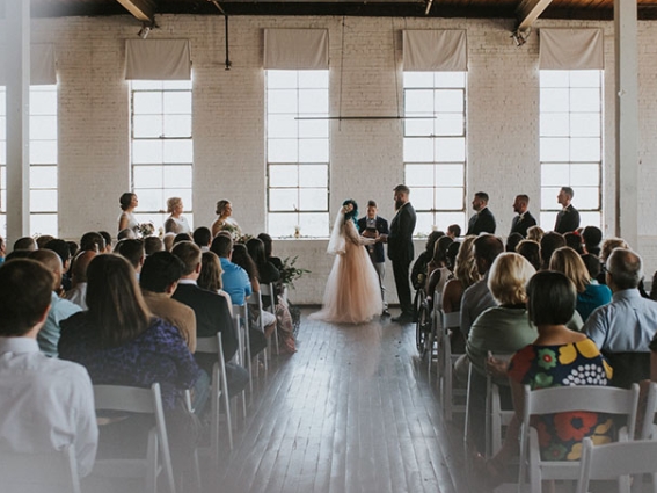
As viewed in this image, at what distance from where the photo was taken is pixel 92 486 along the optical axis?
343cm

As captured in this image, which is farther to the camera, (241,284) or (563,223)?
(563,223)

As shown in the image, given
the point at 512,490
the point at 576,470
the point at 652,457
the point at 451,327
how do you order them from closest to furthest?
the point at 652,457 → the point at 576,470 → the point at 512,490 → the point at 451,327

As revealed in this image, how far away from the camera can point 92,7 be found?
12985 millimetres

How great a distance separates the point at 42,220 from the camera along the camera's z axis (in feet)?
44.0

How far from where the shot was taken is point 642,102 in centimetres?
1307

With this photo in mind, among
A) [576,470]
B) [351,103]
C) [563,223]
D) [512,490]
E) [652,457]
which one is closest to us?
[652,457]

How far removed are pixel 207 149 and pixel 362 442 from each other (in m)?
8.59

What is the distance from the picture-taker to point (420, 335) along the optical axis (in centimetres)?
839

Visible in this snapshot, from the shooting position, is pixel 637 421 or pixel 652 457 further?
pixel 637 421

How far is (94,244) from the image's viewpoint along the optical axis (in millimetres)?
6541

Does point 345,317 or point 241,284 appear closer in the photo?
point 241,284

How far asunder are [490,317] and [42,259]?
93.9 inches

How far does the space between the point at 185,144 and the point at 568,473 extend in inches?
429

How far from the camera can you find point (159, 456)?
3.75 m

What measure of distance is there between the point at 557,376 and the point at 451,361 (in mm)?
2491

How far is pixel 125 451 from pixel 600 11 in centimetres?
1167

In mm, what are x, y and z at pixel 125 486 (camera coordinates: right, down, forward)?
(-896, 1061, 3791)

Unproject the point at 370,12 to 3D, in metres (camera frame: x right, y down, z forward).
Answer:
(0.64, -3.60, 12.93)

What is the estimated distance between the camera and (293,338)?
8855mm

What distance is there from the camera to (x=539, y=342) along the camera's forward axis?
337 cm

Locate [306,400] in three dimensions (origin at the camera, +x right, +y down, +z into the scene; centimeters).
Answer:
(-16, 116, 639)

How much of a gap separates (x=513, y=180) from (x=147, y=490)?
10.6 meters
